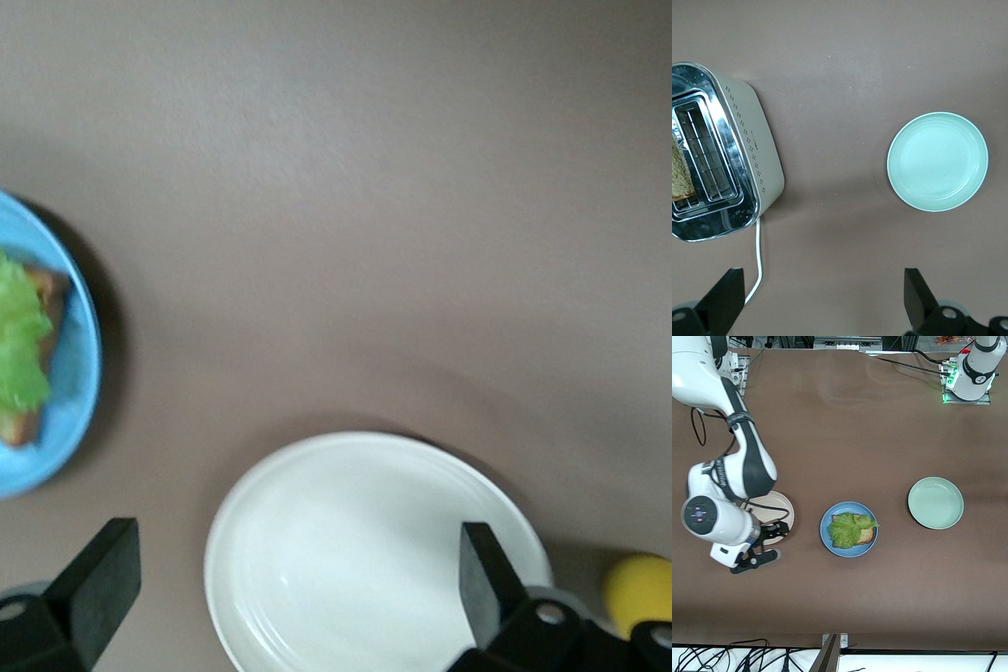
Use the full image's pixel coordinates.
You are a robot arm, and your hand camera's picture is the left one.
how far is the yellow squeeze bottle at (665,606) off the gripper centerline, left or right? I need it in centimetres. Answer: 17.5 centimetres right to line up with the yellow squeeze bottle at (665,606).
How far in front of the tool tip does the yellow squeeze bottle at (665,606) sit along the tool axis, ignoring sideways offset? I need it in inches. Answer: The yellow squeeze bottle at (665,606): 3.8 inches.
